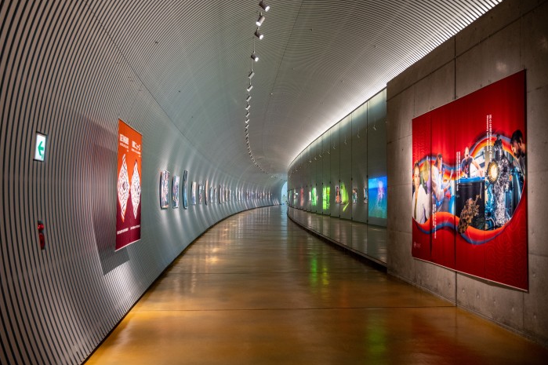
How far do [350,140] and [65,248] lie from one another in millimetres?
15996

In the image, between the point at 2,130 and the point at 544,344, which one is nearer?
the point at 2,130

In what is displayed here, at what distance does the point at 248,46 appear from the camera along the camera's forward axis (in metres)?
12.3

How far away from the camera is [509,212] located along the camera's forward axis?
682 centimetres

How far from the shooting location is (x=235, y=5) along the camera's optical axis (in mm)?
9460

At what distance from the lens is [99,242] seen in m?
6.93

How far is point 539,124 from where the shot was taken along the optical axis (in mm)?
6267

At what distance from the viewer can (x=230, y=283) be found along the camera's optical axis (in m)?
10.4

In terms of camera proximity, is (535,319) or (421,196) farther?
(421,196)

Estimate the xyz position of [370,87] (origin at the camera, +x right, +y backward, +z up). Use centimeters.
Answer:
(323, -1603, 318)

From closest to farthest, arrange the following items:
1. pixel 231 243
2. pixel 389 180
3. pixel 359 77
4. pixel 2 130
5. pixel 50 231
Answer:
1. pixel 2 130
2. pixel 50 231
3. pixel 389 180
4. pixel 359 77
5. pixel 231 243

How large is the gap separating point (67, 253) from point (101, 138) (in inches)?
82.7

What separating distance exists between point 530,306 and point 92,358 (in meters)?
5.64

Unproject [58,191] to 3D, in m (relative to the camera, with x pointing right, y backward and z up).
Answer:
(-2.44, -5.41, -0.11)

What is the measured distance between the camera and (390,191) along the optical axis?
39.0 ft

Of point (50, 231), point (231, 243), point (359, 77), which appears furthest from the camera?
point (231, 243)

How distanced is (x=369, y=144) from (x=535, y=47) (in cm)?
1184

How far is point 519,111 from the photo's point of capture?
664 centimetres

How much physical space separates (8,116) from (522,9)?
6561 millimetres

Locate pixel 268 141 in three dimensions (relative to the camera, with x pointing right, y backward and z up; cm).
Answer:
(-39, -3377, 288)

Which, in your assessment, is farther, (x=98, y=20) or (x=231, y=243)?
(x=231, y=243)

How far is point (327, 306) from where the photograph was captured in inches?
326

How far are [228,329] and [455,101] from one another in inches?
218
